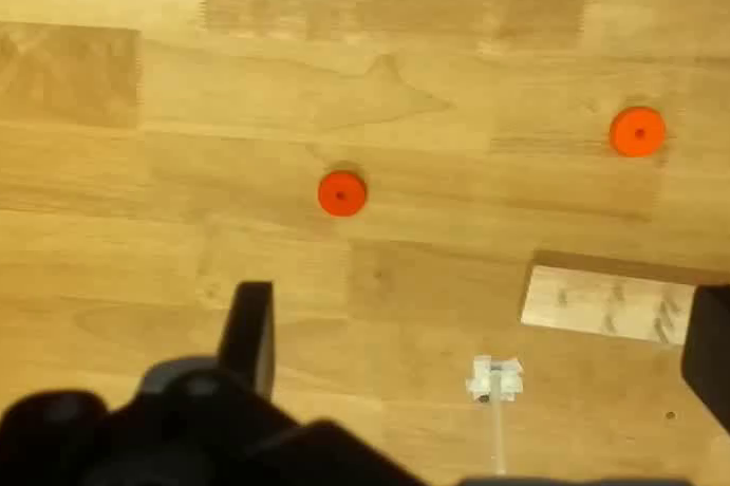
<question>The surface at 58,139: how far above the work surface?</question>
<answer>0.000 m</answer>
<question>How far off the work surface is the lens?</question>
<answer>0.567 m</answer>
